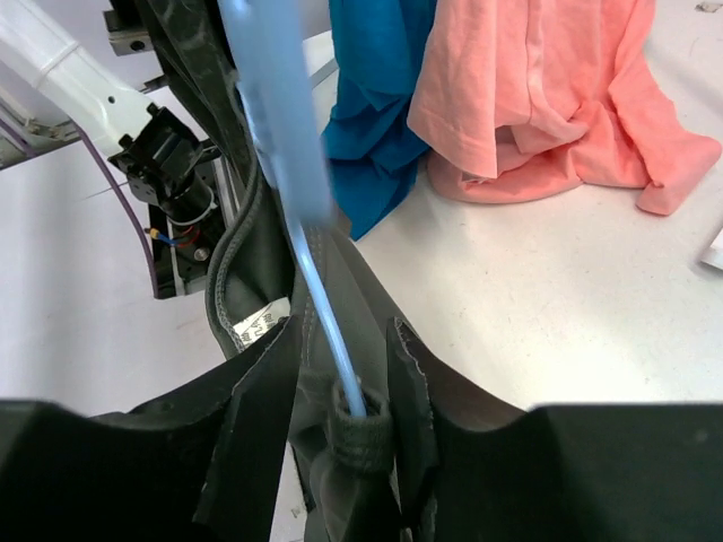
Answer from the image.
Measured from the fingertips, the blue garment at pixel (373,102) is 316 millimetres away.
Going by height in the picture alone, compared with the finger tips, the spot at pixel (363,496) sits lower.
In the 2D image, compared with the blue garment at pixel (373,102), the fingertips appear lower.
